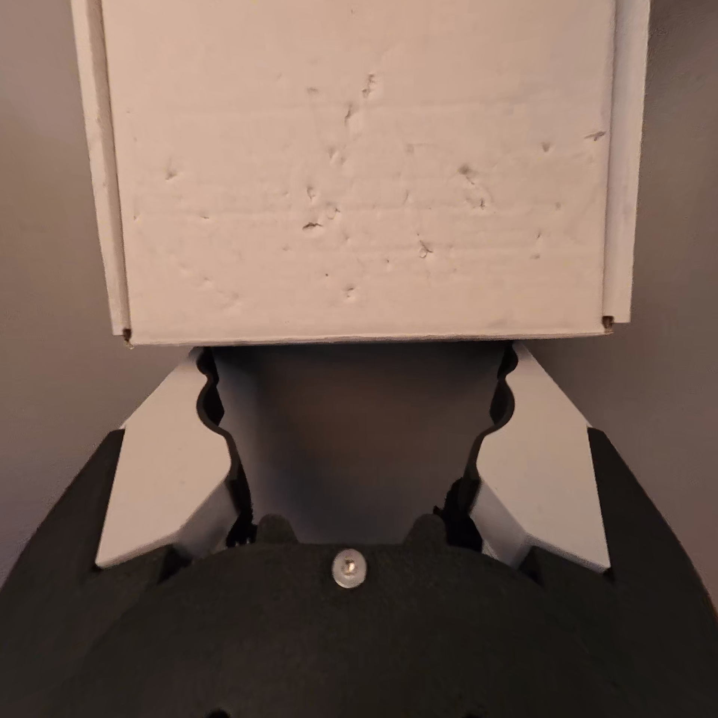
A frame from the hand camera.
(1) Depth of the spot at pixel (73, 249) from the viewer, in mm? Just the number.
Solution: 143
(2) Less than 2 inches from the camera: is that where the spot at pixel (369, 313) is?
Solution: no
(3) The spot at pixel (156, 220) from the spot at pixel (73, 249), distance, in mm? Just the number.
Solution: 93
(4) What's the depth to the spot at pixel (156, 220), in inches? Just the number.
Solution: 3.5
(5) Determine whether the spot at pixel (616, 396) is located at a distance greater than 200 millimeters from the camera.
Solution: no
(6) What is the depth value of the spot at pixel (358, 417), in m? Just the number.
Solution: 0.148
